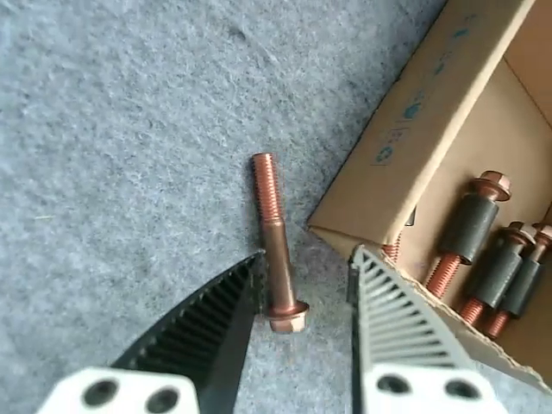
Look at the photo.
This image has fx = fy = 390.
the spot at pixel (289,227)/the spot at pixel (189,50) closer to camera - The spot at pixel (189,50).
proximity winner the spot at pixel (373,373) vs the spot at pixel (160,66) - The spot at pixel (373,373).
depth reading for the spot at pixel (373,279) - 4.4 in.
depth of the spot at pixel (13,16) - 4.8 in.
